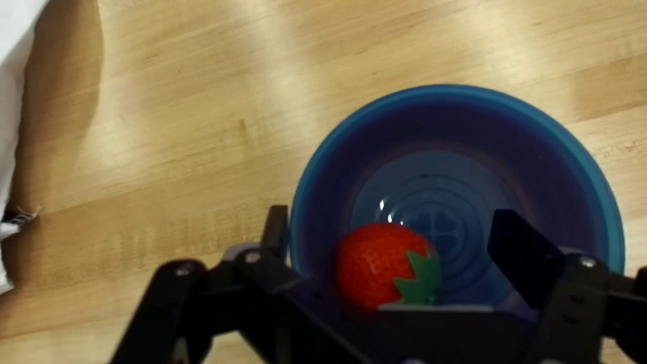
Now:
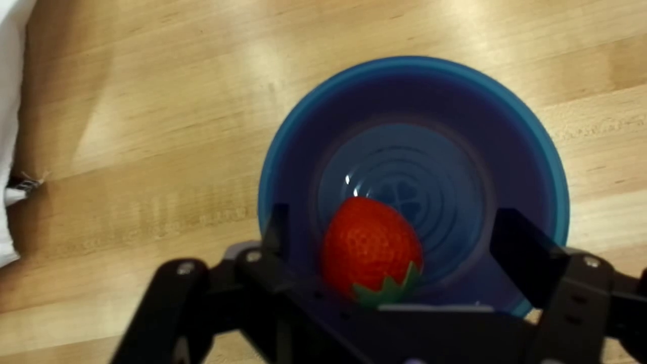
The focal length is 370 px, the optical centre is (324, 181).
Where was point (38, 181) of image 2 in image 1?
[32, 215]
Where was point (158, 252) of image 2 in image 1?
[137, 283]
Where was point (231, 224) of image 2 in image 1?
[204, 257]
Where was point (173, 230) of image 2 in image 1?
[151, 262]
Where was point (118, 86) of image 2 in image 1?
[104, 124]
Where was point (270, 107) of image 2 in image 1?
[241, 143]
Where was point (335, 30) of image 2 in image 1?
[302, 67]
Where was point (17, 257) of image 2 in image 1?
[11, 287]
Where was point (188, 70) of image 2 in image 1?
[167, 108]
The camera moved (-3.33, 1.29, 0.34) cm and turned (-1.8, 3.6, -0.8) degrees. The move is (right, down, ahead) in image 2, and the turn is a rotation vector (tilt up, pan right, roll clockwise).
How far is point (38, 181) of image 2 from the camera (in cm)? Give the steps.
Match in image 1: (32, 215)
Lens distortion: small
With the camera's turn undone = (32, 215) rotated by (1.8, -3.6, 0.8) degrees = (-7, 200)
Disparity in x = -7 - 38 = -45 px
Pixels from centre = -7 - 324 = -331 px
Depth = (focal length * move right - pixels from centre * move ahead) / disparity = (370 * (-3.33) - (-331) * 0.34) / (-45) = (-1232.1 - (-112.54)) / (-45) = -1119.56 / (-45) = 24.9 cm
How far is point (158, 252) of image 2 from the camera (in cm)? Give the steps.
Match in image 1: (137, 283)
Lens distortion: small
With the camera's turn undone = (137, 283) rotated by (1.8, -3.6, 0.8) degrees = (107, 271)
Disparity in x = 107 - 158 = -51 px
Pixels from centre = 107 - 324 = -217 px
Depth = (focal length * move right - pixels from centre * move ahead) / disparity = (370 * (-3.33) - (-217) * 0.34) / (-51) = (-1232.1 - (-73.78)) / (-51) = -1158.32 / (-51) = 22.7 cm
